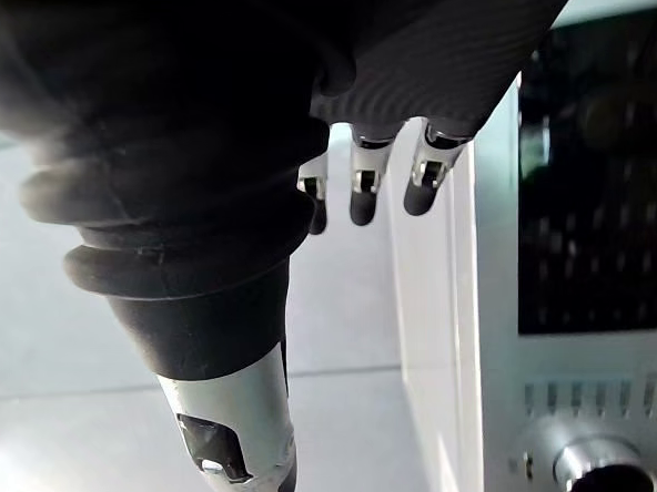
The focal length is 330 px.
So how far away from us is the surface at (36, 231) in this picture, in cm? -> 82.0 cm
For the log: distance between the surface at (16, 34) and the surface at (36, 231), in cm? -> 103.4 cm
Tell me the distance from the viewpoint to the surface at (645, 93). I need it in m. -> 0.150 m
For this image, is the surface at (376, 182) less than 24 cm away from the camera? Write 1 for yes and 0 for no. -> 1
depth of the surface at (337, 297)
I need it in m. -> 0.746 m
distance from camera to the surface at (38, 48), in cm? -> 3.9 cm
